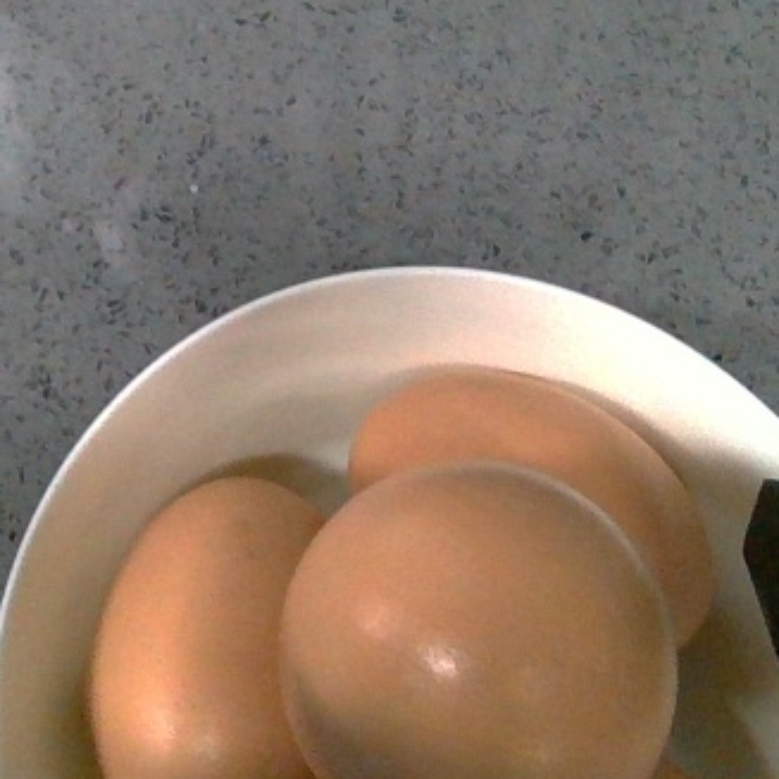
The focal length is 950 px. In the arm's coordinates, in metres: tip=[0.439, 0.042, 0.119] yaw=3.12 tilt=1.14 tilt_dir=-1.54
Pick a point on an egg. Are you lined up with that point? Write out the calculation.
Egg: at (203, 768)
Going straight down, the gripper lands at: (341, 510)
Error right in the image ≈ -0.019 m
Error up in the image ≈ -0.019 m
Image right, in the arm's axes = (cos(yaw), sin(yaw)) = (cos(3.12), sin(3.12)) = (-1.000, 0.022)
Image up, in the arm's axes = (-sin(yaw), cos(yaw)) = (-0.022, -1.000)
Move = error right × image right + error up × image up = -0.019 × (-1.000, 0.022) + (-0.019) × (-0.022, -1.000) = (0.019, 0.019) m
New position = tip + move = (0.439, 0.042) + (0.019, 0.019) = (0.458, 0.061) m
Distance to move = √(0.019² + 0.019²) = 0.027 m
Lined up (within 0.02 m)? 0.027 ≥ 0.02, so no
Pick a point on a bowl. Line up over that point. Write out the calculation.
Bowl: at (282, 375)
Going straight down, the gripper lands at: (341, 510)
Error right in the image ≈ -0.009 m
Error up in the image ≈ 0.039 m
Image right, in the arm's axes = (cos(yaw), sin(yaw)) = (cos(3.12), sin(3.12)) = (-1.000, 0.022)
Image up, in the arm's axes = (-sin(yaw), cos(yaw)) = (-0.022, -1.000)
Move = error right × image right + error up × image up = -0.009 × (-1.000, 0.022) + 0.039 × (-0.022, -1.000) = (0.008, -0.039) m
New position = tip + move = (0.439, 0.042) + (0.008, -0.039) = (0.447, 0.003) m
Distance to move = √(0.008² + (-0.039)²) = 0.040 m
Lined up before moving (within 0.02 m)? 0.040 ≥ 0.02, so no
